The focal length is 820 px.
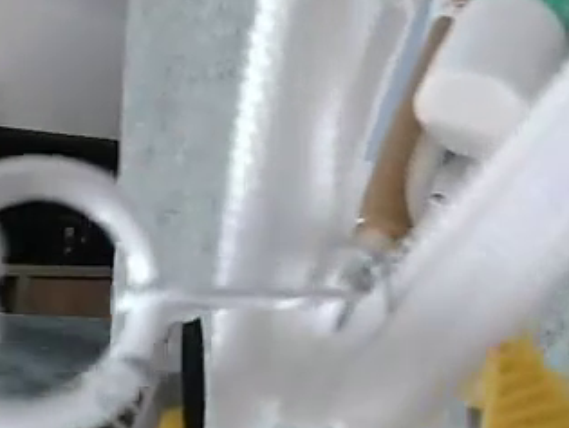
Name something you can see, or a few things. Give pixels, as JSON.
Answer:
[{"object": "pencil", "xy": [392, 172]}]

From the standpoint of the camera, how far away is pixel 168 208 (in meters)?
0.489

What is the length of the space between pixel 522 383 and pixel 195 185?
0.356 m

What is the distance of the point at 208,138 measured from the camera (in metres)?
0.449

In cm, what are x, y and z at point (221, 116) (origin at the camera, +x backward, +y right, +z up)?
(-43.7, -3.4, 5.2)

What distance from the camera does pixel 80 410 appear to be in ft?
0.349

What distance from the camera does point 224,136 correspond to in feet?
1.417

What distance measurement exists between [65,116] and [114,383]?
1982 millimetres

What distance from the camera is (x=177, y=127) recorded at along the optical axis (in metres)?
0.486

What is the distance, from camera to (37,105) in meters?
1.988

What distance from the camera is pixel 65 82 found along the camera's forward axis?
1.917 m

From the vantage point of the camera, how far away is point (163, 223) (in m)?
0.493

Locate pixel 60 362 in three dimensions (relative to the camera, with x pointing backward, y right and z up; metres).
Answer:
(-0.903, -0.251, -0.166)

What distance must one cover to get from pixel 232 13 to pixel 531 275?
33.3cm
